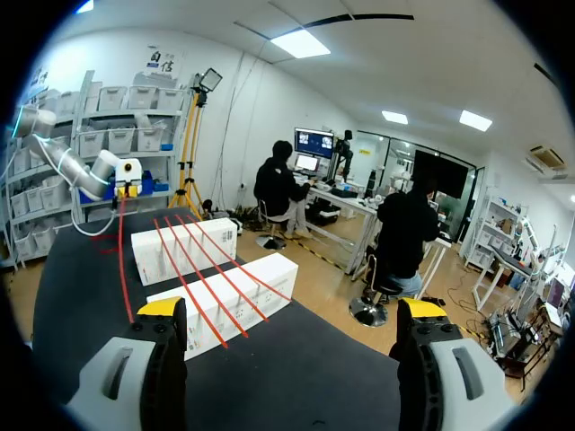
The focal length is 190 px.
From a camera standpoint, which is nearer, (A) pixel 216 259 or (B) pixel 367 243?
(A) pixel 216 259

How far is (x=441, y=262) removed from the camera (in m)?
2.61

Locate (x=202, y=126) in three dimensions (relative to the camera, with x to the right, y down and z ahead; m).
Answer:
(-1.211, -1.260, 2.126)

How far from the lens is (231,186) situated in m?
2.88

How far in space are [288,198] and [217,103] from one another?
171.9 centimetres

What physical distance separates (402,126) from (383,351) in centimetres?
519.0

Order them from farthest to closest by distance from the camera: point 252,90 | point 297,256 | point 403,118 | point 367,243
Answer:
point 403,118, point 252,90, point 297,256, point 367,243

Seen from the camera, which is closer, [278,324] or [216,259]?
[278,324]

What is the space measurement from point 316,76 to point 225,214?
291.4 centimetres

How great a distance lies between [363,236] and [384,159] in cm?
447.5

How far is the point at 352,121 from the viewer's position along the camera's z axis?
5.14m

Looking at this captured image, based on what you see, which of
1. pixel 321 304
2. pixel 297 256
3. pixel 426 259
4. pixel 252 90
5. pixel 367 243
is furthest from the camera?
pixel 426 259

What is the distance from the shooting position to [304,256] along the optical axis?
2165 mm

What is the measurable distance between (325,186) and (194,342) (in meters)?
1.94

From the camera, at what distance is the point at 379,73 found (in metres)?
1.96

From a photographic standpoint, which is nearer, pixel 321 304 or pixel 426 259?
pixel 321 304

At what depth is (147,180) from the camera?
1385 mm

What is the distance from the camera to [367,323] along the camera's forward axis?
1.26 m

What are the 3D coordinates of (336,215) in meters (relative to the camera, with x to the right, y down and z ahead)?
(0.838, -0.069, 3.543)

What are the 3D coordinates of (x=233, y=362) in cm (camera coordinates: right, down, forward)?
(-9.8, 23.7, 23.7)

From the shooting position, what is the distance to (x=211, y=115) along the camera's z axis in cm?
215.5

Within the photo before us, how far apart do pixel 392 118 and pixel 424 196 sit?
396.3cm

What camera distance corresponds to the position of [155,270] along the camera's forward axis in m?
0.34
